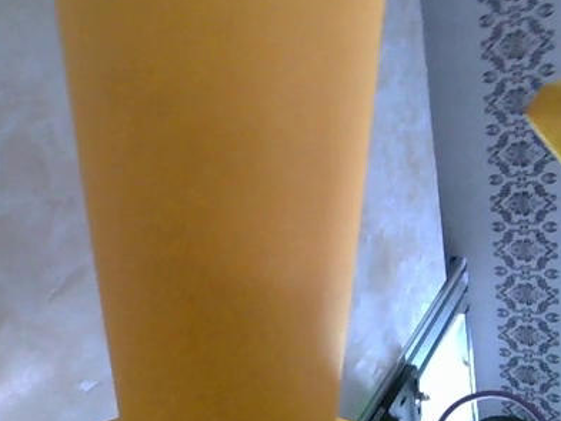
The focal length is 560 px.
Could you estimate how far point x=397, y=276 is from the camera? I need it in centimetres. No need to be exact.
55 centimetres.
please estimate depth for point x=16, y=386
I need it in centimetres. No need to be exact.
20 centimetres.
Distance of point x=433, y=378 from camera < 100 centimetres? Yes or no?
Yes.
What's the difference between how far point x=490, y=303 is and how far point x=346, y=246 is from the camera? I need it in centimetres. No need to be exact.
68 centimetres.
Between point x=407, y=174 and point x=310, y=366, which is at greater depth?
Point x=407, y=174.
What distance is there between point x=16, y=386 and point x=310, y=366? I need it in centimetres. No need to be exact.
18 centimetres.
